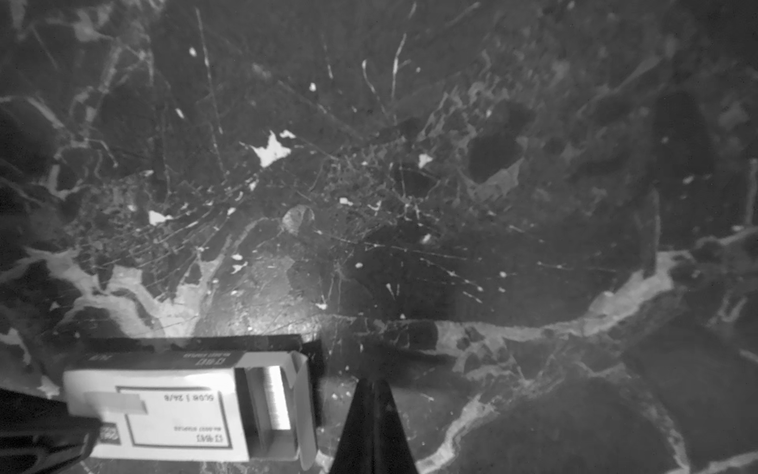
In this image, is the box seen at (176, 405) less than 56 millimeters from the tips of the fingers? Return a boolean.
False

